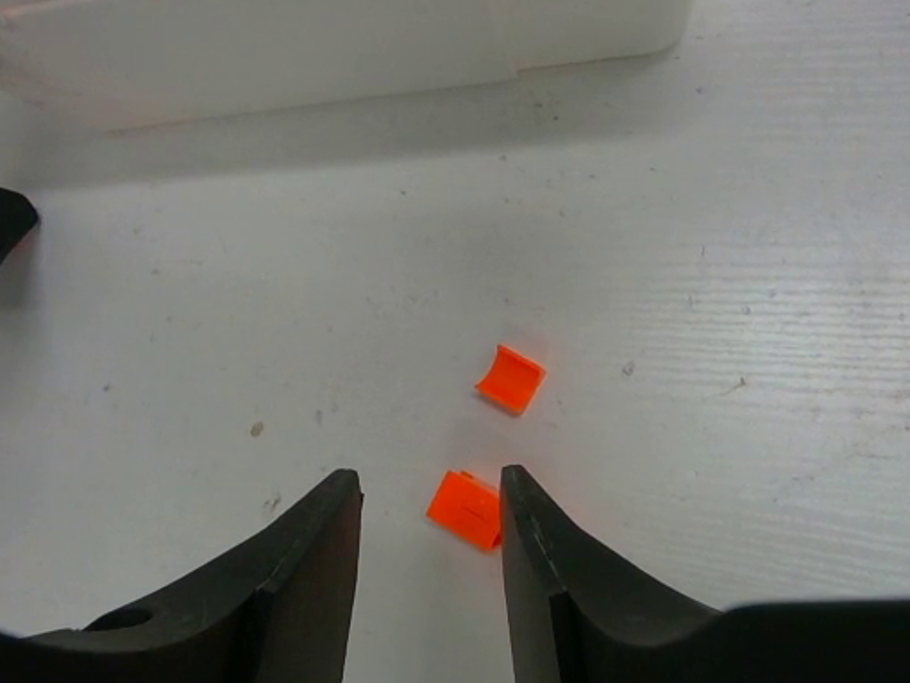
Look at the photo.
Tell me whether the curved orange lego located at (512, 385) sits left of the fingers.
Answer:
no
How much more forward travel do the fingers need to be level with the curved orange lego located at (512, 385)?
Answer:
0.063 metres.
